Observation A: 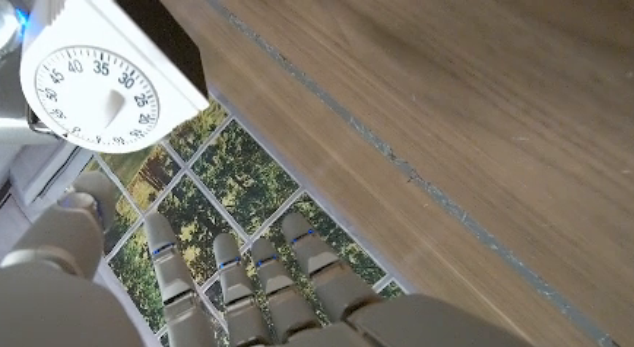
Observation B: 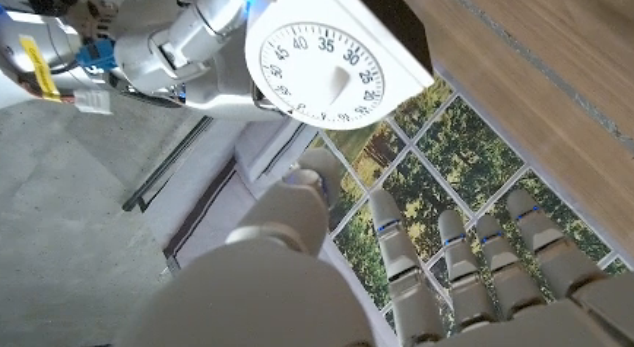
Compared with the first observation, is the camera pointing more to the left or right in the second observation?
Left.

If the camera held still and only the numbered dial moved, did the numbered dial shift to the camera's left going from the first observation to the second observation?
No.

